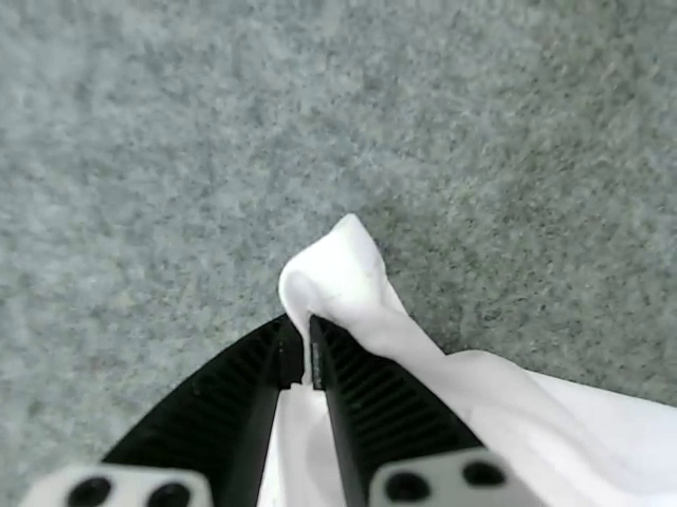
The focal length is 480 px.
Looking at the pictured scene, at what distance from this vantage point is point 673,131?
121 mm

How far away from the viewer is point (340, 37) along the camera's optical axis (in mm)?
110

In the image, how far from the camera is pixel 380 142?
0.12 meters

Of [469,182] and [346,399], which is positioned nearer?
[346,399]

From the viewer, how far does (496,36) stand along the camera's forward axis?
0.11 m

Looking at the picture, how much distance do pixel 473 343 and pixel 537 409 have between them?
0.98 inches

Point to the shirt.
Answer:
(339, 275)

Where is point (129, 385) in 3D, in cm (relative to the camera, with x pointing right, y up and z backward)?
(-5.2, -3.7, -12.8)

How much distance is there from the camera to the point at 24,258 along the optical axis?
118 millimetres

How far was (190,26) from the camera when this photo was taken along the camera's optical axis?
107 millimetres

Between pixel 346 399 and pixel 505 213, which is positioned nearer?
pixel 346 399

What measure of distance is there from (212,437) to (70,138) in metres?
0.07

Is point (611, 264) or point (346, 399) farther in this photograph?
point (611, 264)

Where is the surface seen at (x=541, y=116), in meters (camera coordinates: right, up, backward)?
(0.052, 0.032, -0.118)

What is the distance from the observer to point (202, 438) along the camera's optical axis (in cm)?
8.3

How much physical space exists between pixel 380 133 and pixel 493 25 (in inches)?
1.39

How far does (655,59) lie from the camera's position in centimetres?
11.6

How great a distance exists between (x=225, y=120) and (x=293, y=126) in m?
0.02
